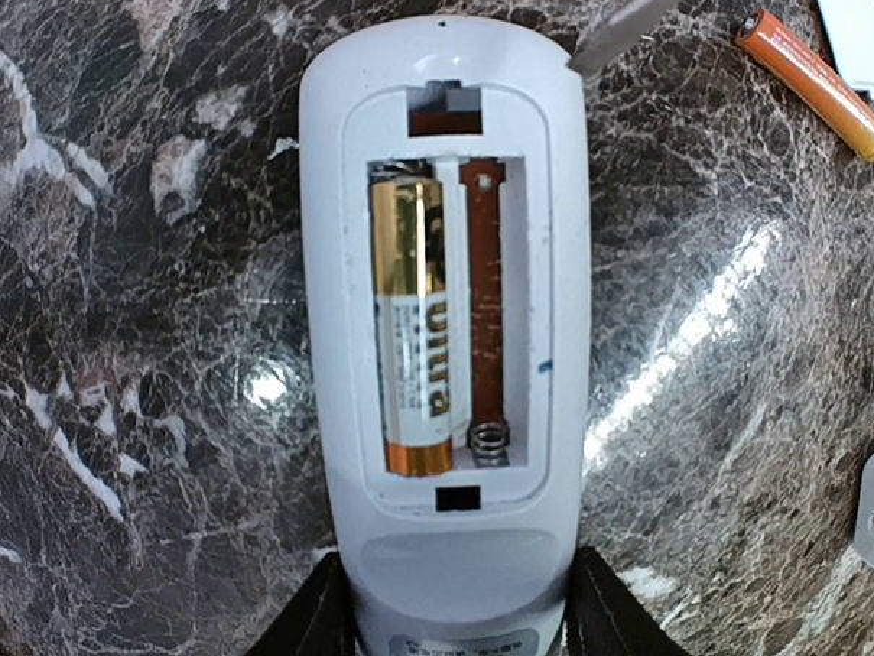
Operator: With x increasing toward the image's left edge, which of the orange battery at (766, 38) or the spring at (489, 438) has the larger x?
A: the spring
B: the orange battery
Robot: A
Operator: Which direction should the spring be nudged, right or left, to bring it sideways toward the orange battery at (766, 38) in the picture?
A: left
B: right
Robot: B
